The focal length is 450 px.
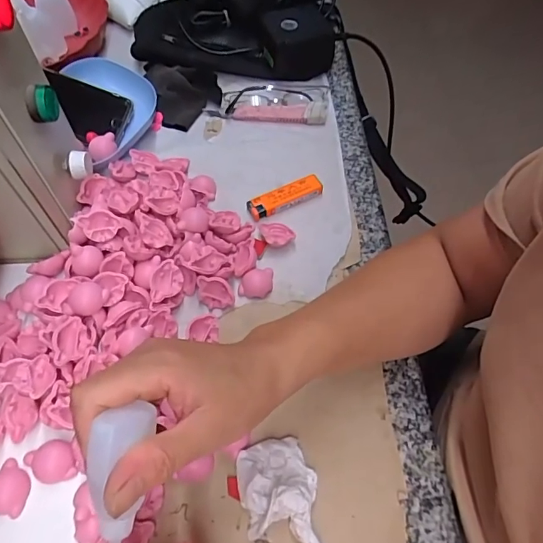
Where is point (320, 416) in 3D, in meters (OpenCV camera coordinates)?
(0.040, 0.115, 0.373)

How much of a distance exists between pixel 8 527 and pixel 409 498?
0.28m

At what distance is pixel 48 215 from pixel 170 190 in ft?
0.40

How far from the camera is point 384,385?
0.39 metres

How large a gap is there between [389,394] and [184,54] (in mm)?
467

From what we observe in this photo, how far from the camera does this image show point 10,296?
40.3 centimetres

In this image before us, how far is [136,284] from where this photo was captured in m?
0.41

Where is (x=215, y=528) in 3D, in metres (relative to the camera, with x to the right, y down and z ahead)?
(-0.040, 0.183, 0.338)

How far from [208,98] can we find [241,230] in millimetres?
214

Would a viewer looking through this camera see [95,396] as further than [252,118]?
No

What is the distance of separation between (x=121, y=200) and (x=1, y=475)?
0.25 metres

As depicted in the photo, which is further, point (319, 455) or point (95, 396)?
point (319, 455)

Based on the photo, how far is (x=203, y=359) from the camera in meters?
0.25

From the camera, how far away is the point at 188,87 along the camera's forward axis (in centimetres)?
54.1

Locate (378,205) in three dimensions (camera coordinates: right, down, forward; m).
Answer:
(0.113, -0.070, 0.477)

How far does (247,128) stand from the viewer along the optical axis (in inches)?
20.91

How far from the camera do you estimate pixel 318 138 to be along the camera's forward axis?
20.81 inches

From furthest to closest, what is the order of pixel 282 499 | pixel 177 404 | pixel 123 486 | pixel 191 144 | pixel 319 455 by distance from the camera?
pixel 191 144, pixel 319 455, pixel 282 499, pixel 177 404, pixel 123 486

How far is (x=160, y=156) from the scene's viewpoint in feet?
1.70

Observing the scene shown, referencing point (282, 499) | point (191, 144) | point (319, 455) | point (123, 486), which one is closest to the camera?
point (123, 486)

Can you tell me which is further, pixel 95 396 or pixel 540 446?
pixel 540 446

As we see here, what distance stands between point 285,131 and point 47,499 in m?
0.42

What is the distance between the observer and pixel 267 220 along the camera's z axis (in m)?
0.46
